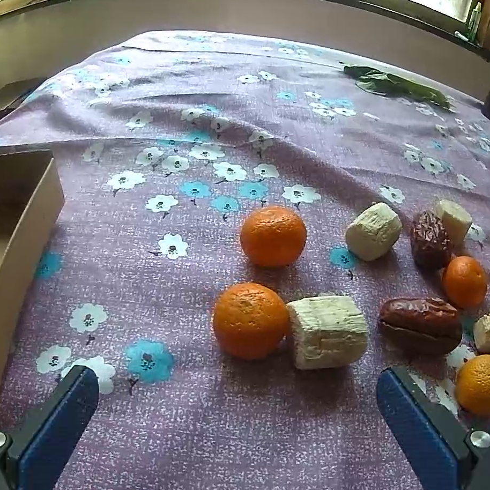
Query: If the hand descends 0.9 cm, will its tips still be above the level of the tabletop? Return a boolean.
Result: True.
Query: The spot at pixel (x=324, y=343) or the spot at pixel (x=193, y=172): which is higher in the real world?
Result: The spot at pixel (x=324, y=343).
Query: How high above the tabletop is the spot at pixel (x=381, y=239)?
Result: 1.8 cm.
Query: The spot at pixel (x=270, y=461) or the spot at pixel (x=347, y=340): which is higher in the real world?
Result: The spot at pixel (x=347, y=340).
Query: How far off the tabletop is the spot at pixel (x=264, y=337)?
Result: 2.0 cm.
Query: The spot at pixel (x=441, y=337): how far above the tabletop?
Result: 2.0 cm.
